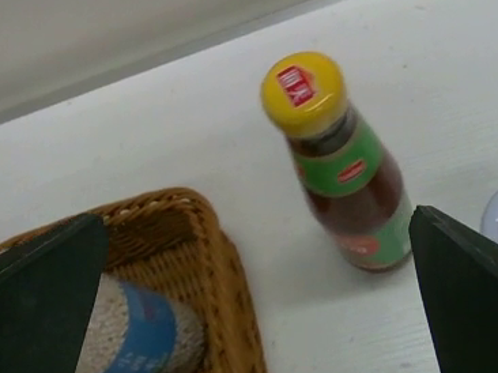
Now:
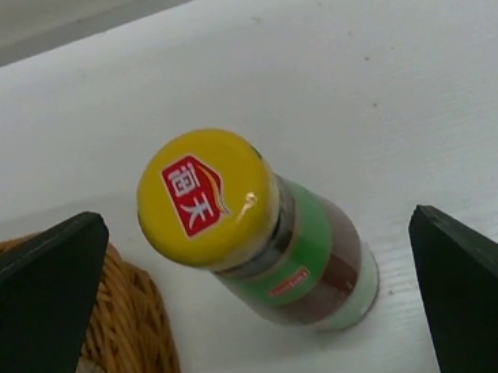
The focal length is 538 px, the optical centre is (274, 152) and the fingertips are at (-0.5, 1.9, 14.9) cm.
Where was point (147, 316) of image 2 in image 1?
[230, 262]
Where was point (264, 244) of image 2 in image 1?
[332, 128]
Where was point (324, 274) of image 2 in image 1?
[373, 179]
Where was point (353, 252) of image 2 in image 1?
[394, 179]
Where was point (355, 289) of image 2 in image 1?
[396, 214]
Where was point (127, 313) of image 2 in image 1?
[220, 248]
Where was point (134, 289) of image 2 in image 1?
[221, 237]
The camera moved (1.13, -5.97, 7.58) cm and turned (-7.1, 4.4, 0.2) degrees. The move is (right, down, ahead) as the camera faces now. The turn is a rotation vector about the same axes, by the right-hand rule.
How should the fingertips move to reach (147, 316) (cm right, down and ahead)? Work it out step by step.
Match in image 1: (230, 262)
Lens distortion: small
Corrected for the turn = (230, 262) rotated by (7.1, -4.4, -0.2) degrees = (189, 195)
Parallax in y = 195 - 316 = -121 px
Pixels from centre = 195 - 152 = 43 px
Depth = (focal length * move down - pixels from centre * move ahead) / parallax = (538 * (-5.97) - 43 * 7.58) / (-121) = (-3211.86 - 325.94) / (-121) = -3537.8 / (-121) = 29.2 cm
Right of the camera = (x - centre x) * depth / focal length = (147 - 274) * 29.2 / 538 = -6.9 cm
Down from the camera = (y - centre y) * depth / focal length = (316 - 152) * 29.2 / 538 = 8.9 cm
Offset = (right, down, depth) - fingertips = (-6.9, 8.9, 29.2) - (-0.5, 1.9, 14.9) = (-6.4, 7.0, 14.3) cm
Would closing now pinch that exact spot? no
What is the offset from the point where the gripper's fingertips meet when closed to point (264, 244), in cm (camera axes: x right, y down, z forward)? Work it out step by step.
Match in image 1: (332, 128)
Lens distortion: small
Corrected for the turn = (332, 128) rotated by (7.1, -4.4, -0.2) degrees = (291, 61)
Parallax in y = 61 - 244 = -183 px
Pixels from centre = 61 - 152 = -91 px
Depth = (focal length * move down - pixels from centre * move ahead) / parallax = (538 * (-5.97) - (-91) * 7.58) / (-183) = (-3211.86 - (-689.78)) / (-183) = -2522.08 / (-183) = 13.8 cm
Right of the camera = (x - centre x) * depth / focal length = (264 - 274) * 13.8 / 538 = -0.3 cm
Down from the camera = (y - centre y) * depth / focal length = (244 - 152) * 13.8 / 538 = 2.4 cm
Offset = (right, down, depth) - fingertips = (-0.3, 2.4, 13.8) - (-0.5, 1.9, 14.9) = (0.2, 0.5, -1.1) cm
Would closing now pinch that exact spot? yes
